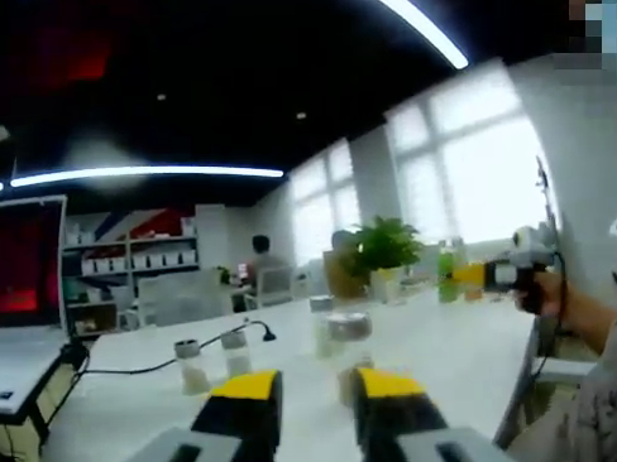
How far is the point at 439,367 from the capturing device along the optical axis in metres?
0.340

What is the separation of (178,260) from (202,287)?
3.569 m

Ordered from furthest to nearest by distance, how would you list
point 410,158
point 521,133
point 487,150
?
1. point 410,158
2. point 487,150
3. point 521,133

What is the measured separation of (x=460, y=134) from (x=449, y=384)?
2.726 metres

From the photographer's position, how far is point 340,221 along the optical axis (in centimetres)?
381.3

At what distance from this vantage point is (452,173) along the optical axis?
2414 mm

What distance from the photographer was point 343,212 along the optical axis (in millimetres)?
3759

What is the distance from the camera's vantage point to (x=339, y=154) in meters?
3.785

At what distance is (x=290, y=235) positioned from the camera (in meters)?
4.853

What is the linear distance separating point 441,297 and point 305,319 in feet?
1.632

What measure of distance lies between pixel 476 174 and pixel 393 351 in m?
2.422

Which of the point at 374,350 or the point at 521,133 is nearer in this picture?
the point at 374,350

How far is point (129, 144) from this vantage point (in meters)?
2.894

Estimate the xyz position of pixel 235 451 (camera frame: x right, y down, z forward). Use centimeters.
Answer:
(-1.9, 5.3, 4.6)

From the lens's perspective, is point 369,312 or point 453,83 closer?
point 369,312

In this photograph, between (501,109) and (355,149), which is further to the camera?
(355,149)

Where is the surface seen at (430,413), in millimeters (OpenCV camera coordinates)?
(43, 64, 70)

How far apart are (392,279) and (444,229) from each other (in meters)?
1.850

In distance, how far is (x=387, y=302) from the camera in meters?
1.013

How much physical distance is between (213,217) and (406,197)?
3944 millimetres

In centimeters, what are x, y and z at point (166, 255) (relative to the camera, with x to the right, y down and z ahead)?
(-272.3, 42.1, 452.3)

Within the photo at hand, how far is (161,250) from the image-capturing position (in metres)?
4.547

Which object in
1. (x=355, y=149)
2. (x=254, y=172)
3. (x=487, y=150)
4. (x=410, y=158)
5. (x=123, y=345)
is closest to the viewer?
(x=123, y=345)
